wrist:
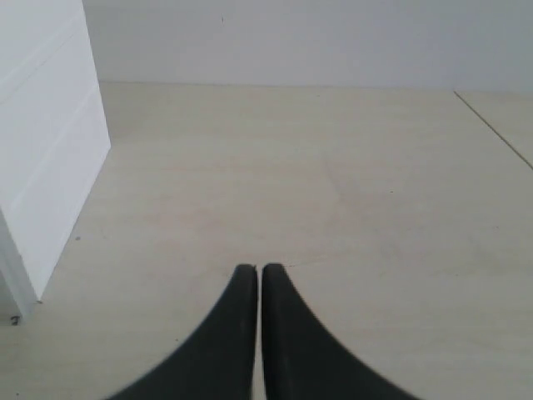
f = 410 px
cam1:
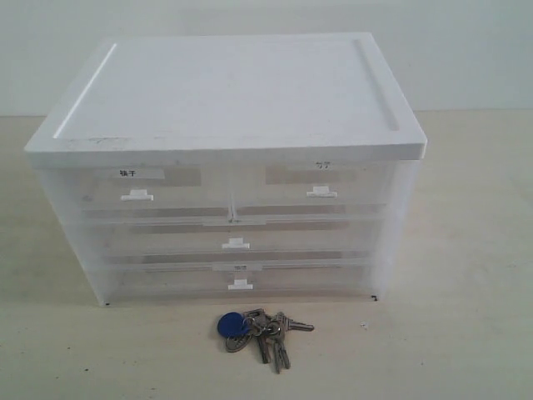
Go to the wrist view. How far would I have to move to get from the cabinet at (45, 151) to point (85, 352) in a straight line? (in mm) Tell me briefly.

I'd say 158 mm.

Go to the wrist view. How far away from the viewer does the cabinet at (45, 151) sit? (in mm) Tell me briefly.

Looks like 330 mm.

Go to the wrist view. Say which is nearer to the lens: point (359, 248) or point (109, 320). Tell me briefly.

Going with point (109, 320).

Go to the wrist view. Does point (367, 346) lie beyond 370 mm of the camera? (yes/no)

No

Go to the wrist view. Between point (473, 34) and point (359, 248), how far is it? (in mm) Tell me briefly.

444 mm

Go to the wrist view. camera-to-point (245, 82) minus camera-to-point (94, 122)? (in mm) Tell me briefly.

It's 208 mm deeper.

